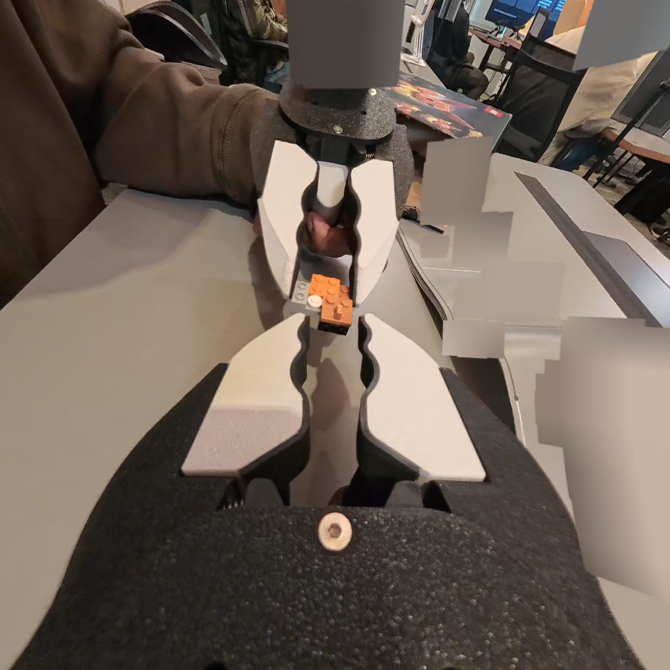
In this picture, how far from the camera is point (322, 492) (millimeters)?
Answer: I'd say 160mm.
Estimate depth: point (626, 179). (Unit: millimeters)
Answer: Looks like 3857mm.
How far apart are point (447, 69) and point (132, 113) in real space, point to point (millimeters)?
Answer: Looks like 4357mm.
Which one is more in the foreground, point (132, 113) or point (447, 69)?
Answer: Point (132, 113), I think.
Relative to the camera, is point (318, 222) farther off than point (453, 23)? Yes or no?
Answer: no
